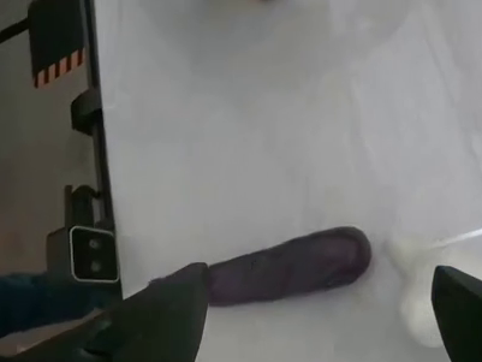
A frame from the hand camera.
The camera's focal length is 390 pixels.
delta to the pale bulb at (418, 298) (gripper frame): 2.8 inches right; 3.1 inches down; 4.4 inches forward.
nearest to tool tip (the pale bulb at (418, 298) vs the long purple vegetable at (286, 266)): The long purple vegetable.
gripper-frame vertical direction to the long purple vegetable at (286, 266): Down.
